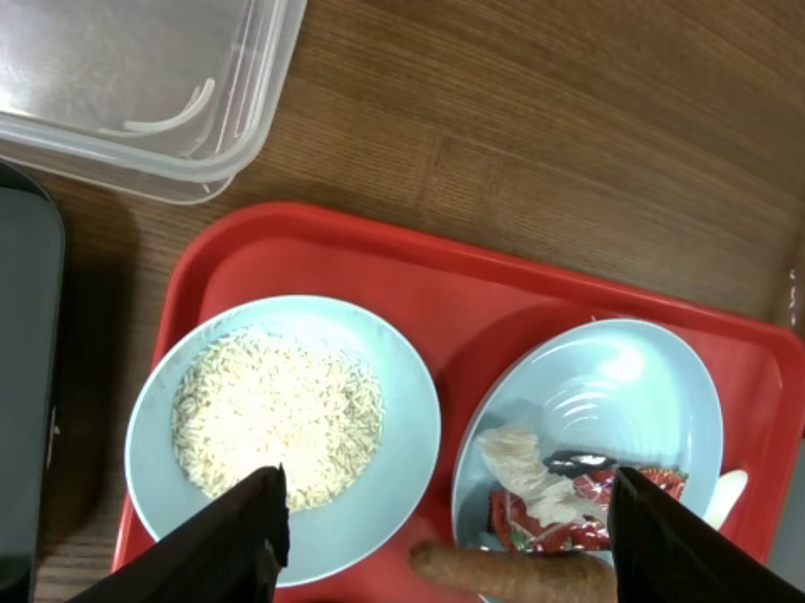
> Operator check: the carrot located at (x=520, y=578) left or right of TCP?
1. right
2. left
1
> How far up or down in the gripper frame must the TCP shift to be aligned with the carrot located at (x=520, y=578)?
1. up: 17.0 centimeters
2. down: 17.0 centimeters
2
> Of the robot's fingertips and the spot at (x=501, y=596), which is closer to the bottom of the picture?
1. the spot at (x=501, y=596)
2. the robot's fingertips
1
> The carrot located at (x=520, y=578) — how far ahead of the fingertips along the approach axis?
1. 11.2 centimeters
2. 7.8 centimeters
1
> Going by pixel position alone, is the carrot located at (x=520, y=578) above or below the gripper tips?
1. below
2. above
1
